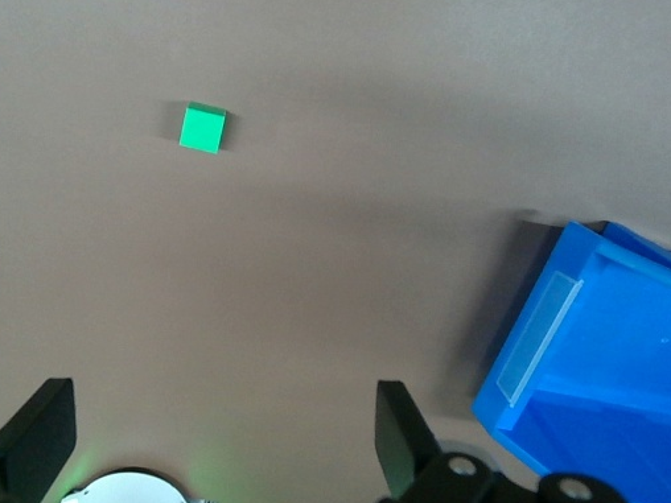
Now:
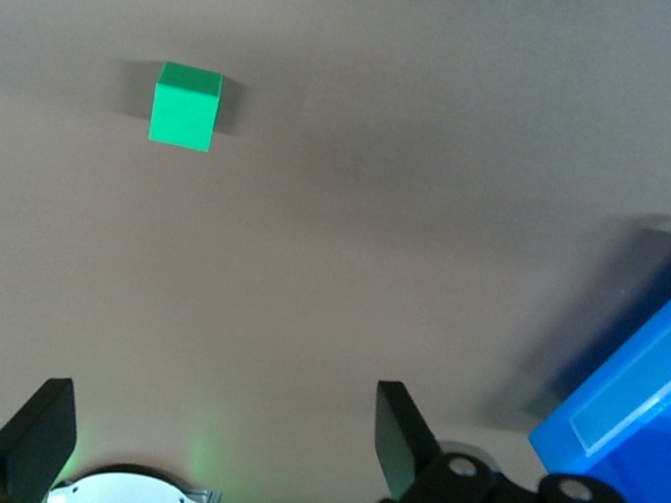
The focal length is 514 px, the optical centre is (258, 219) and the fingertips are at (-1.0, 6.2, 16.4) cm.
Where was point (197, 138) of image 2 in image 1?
[210, 143]
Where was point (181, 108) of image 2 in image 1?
[200, 123]
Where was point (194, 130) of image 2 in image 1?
[208, 138]
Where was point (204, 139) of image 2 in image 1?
[214, 144]
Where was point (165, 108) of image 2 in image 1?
[190, 123]
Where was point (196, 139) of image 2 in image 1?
[209, 144]
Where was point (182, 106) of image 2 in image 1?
[201, 122]
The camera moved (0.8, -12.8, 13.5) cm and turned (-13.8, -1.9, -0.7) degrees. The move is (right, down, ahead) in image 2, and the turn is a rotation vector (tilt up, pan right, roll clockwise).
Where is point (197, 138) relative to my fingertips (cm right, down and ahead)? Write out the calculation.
In image 1: (210, 143)
Lens distortion: small
Corrected for the turn = (210, 143) rotated by (13.8, 1.9, 0.7) degrees = (226, 9)
Disparity in y = 9 − 138 = -129 px
Pixels from centre = 9 − 219 = -210 px
Depth = (focal length × move down − pixels from centre × move ahead) ÷ disparity = (514 × (-12.8) − (-210) × 13.5) ÷ (-129) = (-6579.2 − (-2835)) ÷ (-129) = -3744.2 ÷ (-129) = 29.0 cm
Right of the camera = (x − centre x) × depth ÷ focal length = (197 − 258) × 29.0 ÷ 514 = -3.4 cm
Down from the camera = (y − centre y) × depth ÷ focal length = (138 − 219) × 29.0 ÷ 514 = -4.6 cm
From the fingertips = (right, down, depth) − fingertips = (-3.4, -4.6, 29.0) − (-1.0, 6.2, 16.4) = (-2.4, -10.8, 12.6) cm
Would closing now pinch that exact spot? no
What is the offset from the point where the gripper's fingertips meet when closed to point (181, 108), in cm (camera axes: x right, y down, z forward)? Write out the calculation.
In image 1: (200, 123)
Lens distortion: small
Corrected for the turn = (200, 123) rotated by (13.8, 1.9, 0.7) degrees = (215, -14)
Disparity in y = -14 − 108 = -122 px
Pixels from centre = -14 − 219 = -233 px
Depth = (focal length × move down − pixels from centre × move ahead) ÷ disparity = (514 × (-12.8) − (-233) × 13.5) ÷ (-122) = (-6579.2 − (-3145.5)) ÷ (-122) = -3433.7 ÷ (-122) = 28.1 cm
Right of the camera = (x − centre x) × depth ÷ focal length = (181 − 258) × 28.1 ÷ 514 = -4.2 cm
Down from the camera = (y − centre y) × depth ÷ focal length = (108 − 219) × 28.1 ÷ 514 = -6.1 cm
From the fingertips = (right, down, depth) − fingertips = (-4.2, -6.1, 28.1) − (-1.0, 6.2, 16.4) = (-3.2, -12.3, 11.7) cm
Would closing now pinch that exact spot? no
